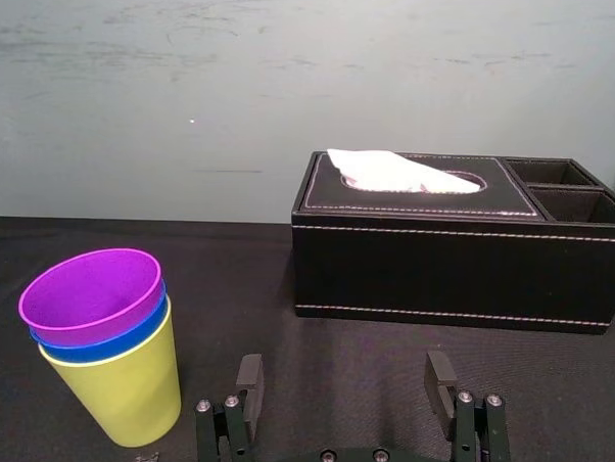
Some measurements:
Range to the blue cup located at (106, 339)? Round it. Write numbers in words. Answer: Eighteen centimetres.
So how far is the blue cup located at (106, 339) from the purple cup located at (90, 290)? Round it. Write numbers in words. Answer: Six centimetres.
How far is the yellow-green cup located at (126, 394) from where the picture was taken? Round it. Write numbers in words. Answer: Twenty centimetres.
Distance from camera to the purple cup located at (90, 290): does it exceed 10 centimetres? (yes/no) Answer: Yes.
